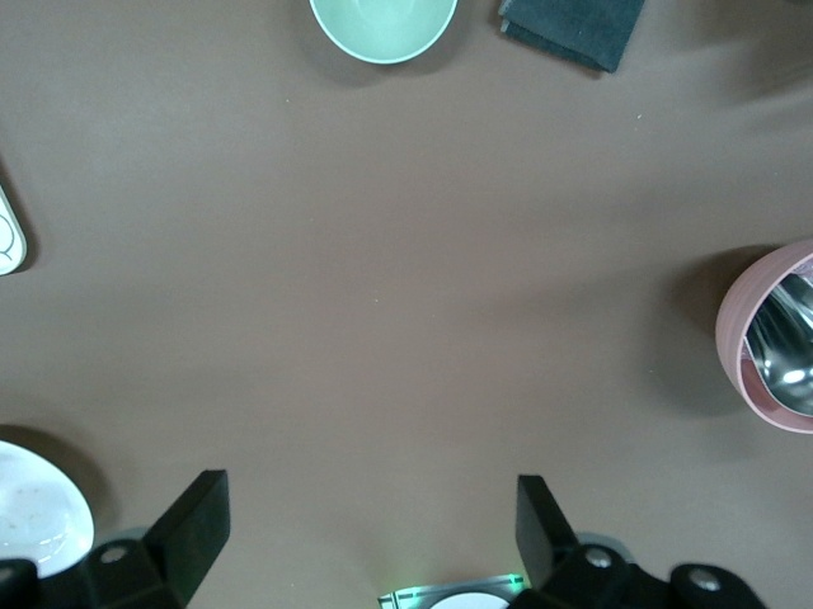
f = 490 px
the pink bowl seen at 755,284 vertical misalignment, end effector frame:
up 4.6 centimetres
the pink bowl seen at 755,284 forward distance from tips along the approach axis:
29.4 centimetres
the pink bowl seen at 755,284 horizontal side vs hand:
right
